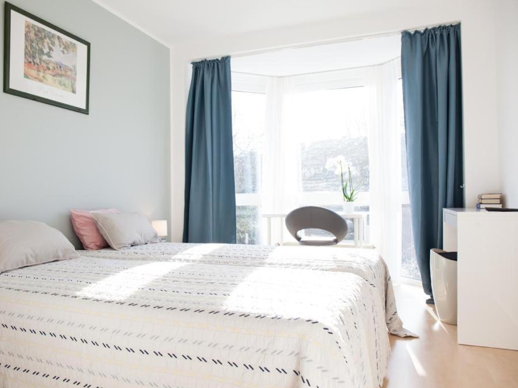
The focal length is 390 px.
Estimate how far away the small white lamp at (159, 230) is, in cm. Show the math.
Endpoints: (162, 219), (162, 240)
True size ≈ 19.5 cm
Size in the image = 240 − 219 = 21 px
Depth = focal length × true size / size in the image = 390 × 19.5 / 21 = 362.1 cm
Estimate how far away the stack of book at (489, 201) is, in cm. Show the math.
Endpoints: (477, 202), (502, 200)
True size ≈ 19.3 cm
Size in the image = √((502 − 477)² + (202 − 200)²) = 25 px
Depth = focal length × true size / size in the image = 390 × 19.3 / 25 = 301.1 cm
